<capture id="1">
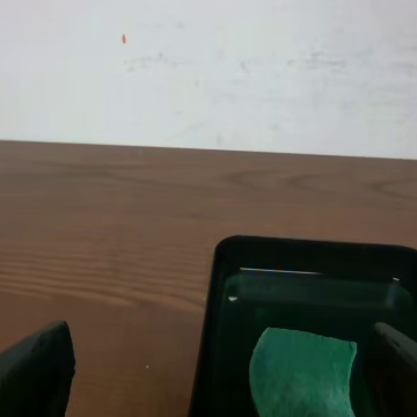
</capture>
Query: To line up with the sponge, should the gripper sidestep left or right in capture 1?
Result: right
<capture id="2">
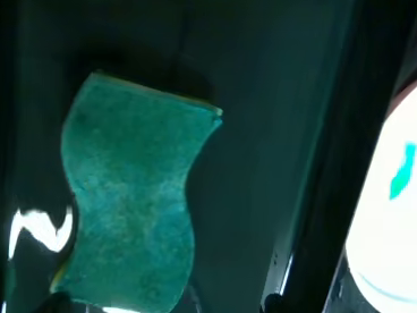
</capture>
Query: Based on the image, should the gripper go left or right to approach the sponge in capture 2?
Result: left
